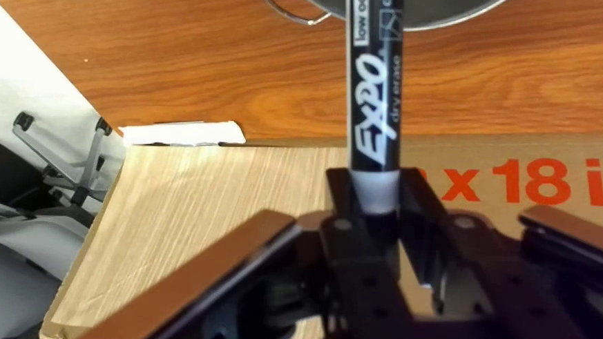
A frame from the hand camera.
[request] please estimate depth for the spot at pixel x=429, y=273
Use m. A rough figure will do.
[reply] 0.14m
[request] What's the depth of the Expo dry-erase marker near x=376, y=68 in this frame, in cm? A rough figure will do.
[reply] 15cm
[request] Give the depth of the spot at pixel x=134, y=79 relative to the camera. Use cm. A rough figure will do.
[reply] 37cm
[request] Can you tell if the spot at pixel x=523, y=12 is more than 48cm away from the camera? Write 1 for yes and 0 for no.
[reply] 0
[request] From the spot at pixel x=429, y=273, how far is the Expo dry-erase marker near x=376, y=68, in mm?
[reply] 60mm
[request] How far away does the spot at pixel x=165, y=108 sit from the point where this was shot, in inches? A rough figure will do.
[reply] 15in
